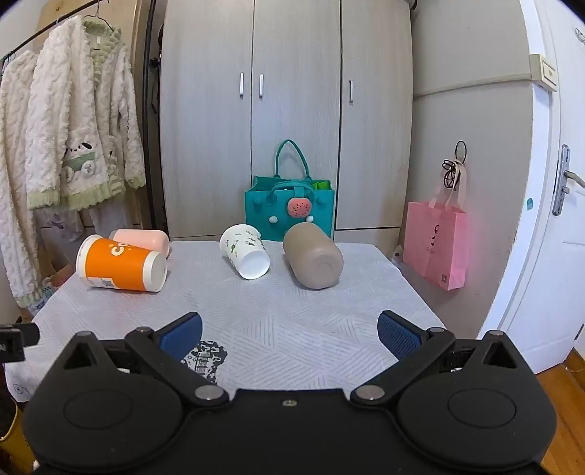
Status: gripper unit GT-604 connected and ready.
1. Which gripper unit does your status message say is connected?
The status message says gripper unit GT-604 is connected.
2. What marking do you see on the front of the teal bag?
There is a round pinkish patch on the front of the teal bag.
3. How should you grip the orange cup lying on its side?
Gently, so it isn't crushed.
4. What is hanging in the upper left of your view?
Pale, fluffy-looking knitted garments are hanging there.
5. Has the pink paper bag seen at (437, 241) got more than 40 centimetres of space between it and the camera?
Yes.
